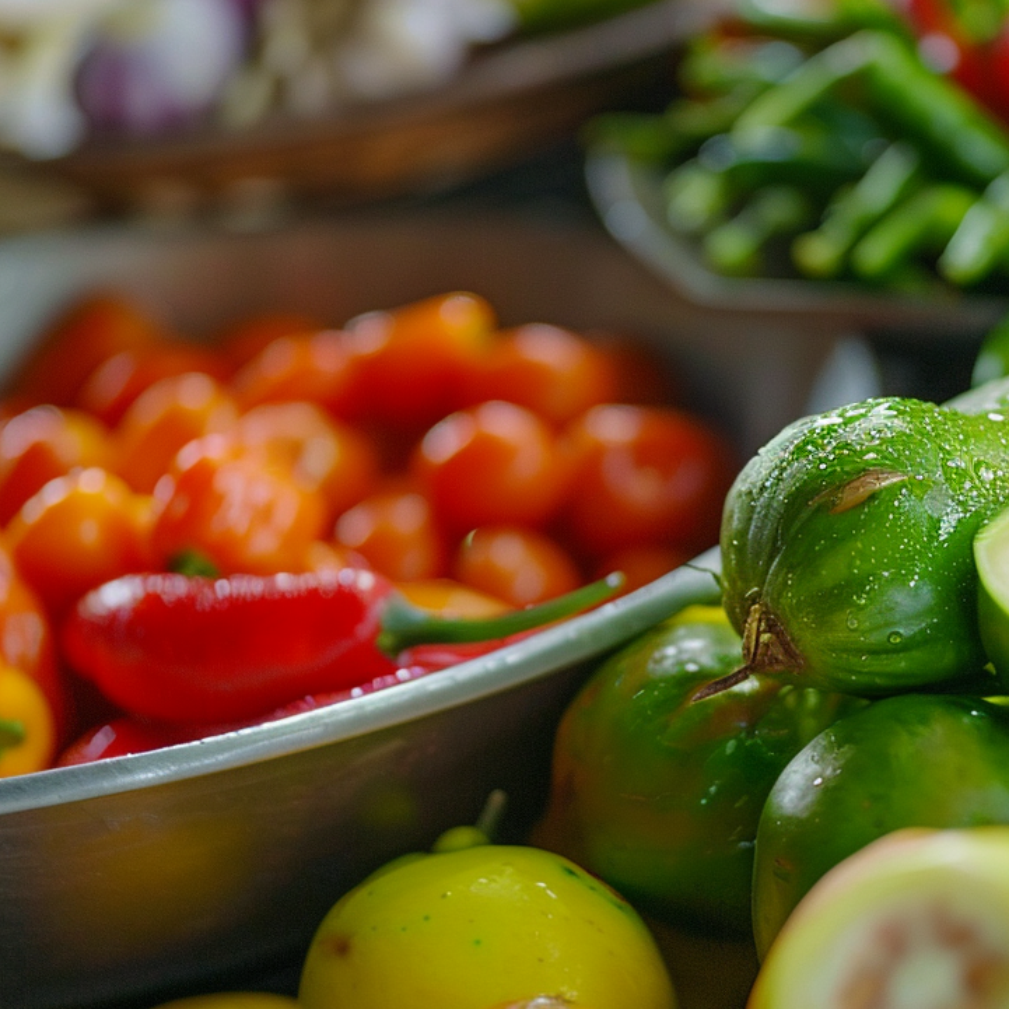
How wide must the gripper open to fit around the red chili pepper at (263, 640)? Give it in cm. That'd be about 2.1 centimeters.
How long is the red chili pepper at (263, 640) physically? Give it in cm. I make the red chili pepper at (263, 640) about 8.8 centimeters.
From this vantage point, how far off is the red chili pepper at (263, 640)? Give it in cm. That's 31.3 centimeters.
